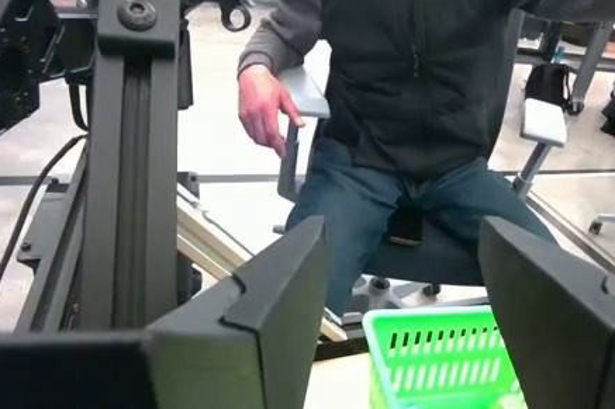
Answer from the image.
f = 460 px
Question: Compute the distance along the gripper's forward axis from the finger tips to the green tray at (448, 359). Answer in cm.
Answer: Roughly 12.9 cm.

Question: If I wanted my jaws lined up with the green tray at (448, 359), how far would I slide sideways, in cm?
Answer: My estimate is 4.1 cm to the right.

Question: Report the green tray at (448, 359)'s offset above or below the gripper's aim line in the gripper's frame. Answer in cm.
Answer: Move 16.4 cm down.

